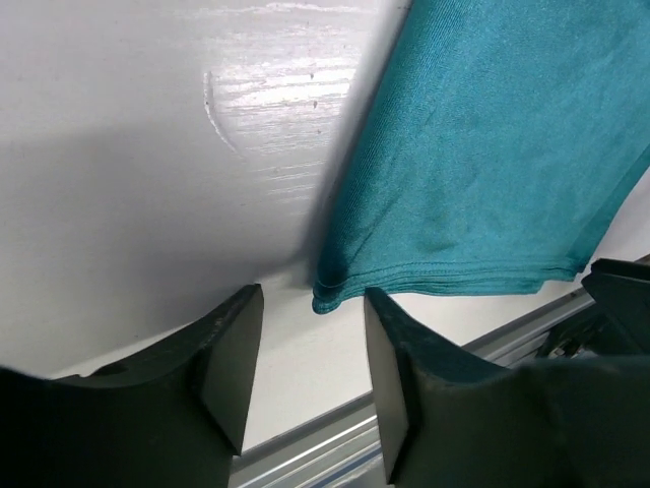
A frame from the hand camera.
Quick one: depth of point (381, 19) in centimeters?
11.5 cm
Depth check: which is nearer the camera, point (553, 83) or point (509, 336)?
point (553, 83)
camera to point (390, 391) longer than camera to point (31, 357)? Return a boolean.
false
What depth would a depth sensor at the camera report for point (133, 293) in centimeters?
12.5 cm
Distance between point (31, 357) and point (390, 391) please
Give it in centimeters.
10.7 cm
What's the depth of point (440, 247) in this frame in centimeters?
19.9 cm
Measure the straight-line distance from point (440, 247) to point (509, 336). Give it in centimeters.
18.7 cm
